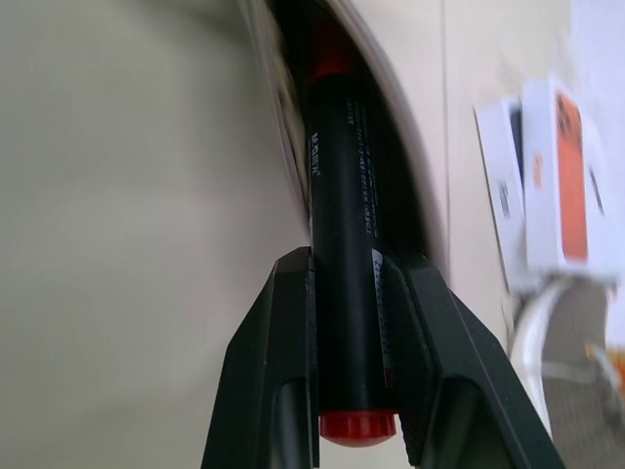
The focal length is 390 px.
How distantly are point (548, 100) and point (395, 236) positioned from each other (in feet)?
0.925

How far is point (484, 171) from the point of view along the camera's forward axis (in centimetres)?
31.8

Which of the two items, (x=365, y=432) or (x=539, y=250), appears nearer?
(x=365, y=432)

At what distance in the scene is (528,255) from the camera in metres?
0.305

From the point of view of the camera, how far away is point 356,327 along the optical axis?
82 millimetres

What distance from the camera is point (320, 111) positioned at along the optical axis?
4.37 inches

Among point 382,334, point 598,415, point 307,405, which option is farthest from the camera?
point 598,415

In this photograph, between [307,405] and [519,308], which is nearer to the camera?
[307,405]

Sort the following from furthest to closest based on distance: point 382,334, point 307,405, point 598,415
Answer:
point 598,415, point 382,334, point 307,405

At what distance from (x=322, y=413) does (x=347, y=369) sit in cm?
1.0

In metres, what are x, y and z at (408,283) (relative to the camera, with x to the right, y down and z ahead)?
(0.020, 0.010, 0.076)

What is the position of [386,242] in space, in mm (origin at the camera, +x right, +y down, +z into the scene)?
(20, 2, 98)

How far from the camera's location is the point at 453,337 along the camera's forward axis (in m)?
0.063

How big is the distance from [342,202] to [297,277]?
0.028m

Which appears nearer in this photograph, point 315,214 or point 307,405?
point 307,405

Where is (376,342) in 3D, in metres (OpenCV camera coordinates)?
(0.014, 0.023, 0.081)

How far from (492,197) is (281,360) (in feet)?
0.991

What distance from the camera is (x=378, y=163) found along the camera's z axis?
0.361 ft

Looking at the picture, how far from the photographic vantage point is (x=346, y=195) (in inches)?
3.90

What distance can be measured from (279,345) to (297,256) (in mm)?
31

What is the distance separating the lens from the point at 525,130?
0.305 meters

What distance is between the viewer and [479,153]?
0.314 metres

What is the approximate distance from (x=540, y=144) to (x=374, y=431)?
30.0cm
